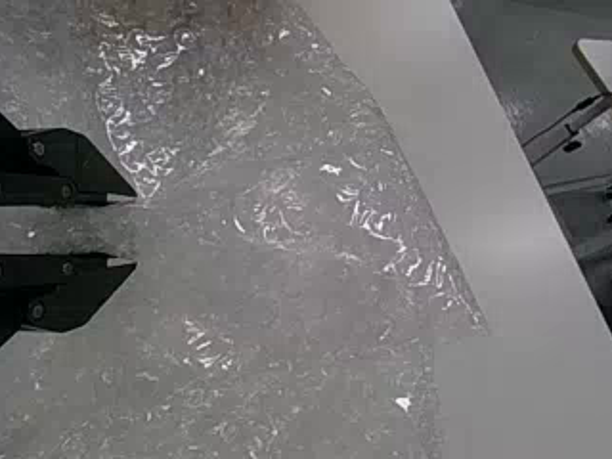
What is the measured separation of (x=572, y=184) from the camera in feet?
5.781

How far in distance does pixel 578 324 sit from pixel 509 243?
9.2 centimetres

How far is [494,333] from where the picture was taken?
337mm

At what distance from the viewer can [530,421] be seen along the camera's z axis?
31.3 cm

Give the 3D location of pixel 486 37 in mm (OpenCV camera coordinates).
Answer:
(971, -1036, 2223)

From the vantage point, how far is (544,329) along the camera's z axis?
0.356 metres

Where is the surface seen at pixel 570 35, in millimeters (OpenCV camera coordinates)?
(1618, -1189, 2524)

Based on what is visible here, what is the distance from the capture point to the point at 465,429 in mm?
292

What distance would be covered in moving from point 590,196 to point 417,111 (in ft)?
5.871

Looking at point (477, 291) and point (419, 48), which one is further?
point (419, 48)

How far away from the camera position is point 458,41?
1.655ft

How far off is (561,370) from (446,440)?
0.438 ft

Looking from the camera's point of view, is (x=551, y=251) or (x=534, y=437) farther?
(x=551, y=251)

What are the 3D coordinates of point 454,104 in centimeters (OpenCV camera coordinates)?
(16.1, -13.7, 45.2)

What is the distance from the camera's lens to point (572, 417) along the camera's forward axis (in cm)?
32.7

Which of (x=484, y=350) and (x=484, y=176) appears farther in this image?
(x=484, y=176)

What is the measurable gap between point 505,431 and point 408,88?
1.076 feet

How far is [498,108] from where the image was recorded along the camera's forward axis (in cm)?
47.3

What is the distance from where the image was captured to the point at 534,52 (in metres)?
2.317

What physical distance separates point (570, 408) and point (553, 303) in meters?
0.089

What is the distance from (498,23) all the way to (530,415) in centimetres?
254.5
